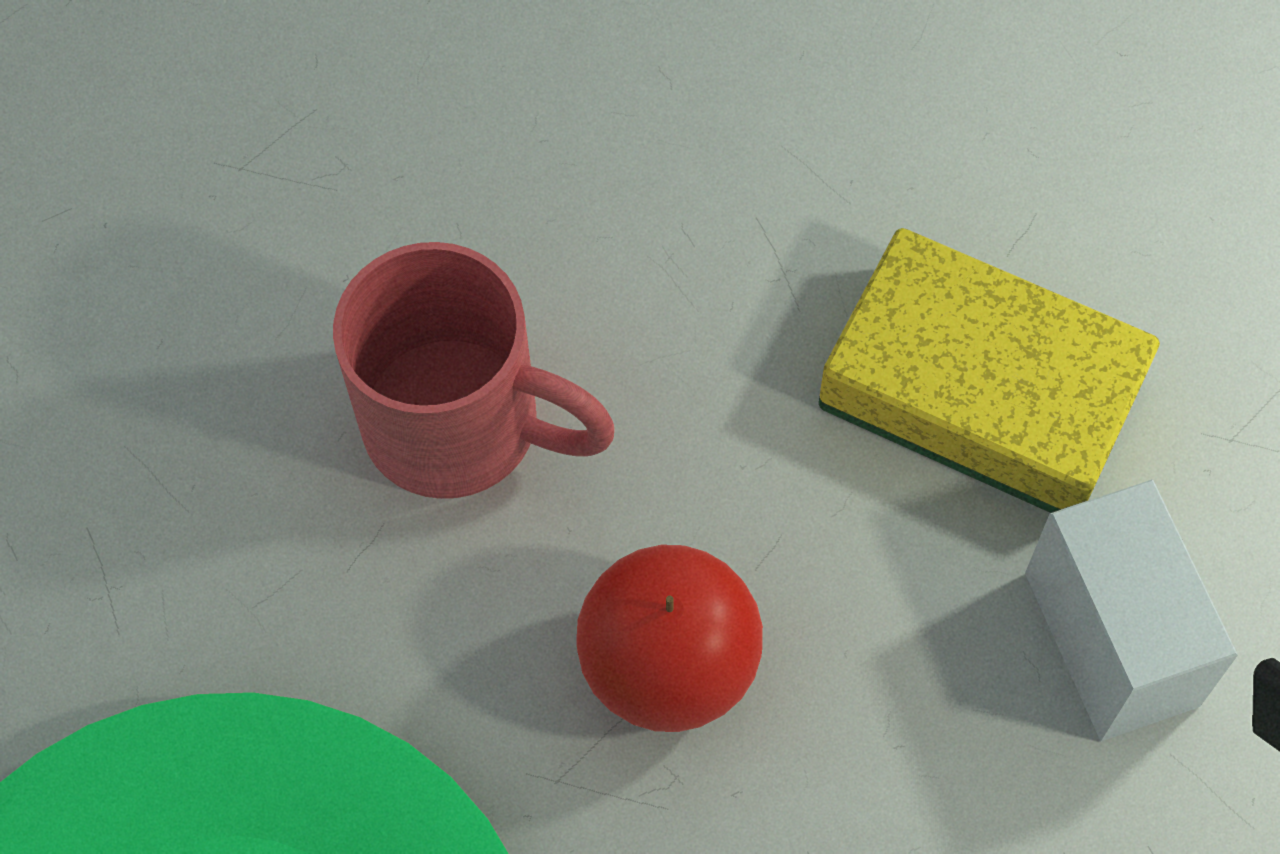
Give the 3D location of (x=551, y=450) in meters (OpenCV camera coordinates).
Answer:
(-0.034, 0.009, 0.839)

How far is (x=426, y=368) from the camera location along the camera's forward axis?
0.871 meters

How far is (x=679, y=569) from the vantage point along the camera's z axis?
2.546 feet

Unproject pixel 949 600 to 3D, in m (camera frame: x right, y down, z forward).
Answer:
(0.116, 0.065, 0.833)

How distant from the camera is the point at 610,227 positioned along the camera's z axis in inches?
35.46

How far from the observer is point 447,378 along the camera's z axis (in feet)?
2.850

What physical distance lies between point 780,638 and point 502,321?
15.9 cm

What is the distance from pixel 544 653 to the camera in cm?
82.6

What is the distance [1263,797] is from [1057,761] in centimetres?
7.4

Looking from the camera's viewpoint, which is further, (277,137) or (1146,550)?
(277,137)

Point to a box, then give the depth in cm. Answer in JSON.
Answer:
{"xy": [1128, 610], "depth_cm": 76.6}

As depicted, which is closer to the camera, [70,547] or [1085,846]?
[1085,846]

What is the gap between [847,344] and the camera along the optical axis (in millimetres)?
840

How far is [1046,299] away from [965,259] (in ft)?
0.114

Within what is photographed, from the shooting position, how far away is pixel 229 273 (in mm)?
894

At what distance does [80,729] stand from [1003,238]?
1.336 ft

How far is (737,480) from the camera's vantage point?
854mm

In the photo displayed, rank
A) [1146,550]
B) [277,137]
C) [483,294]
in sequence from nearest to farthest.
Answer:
[1146,550], [483,294], [277,137]
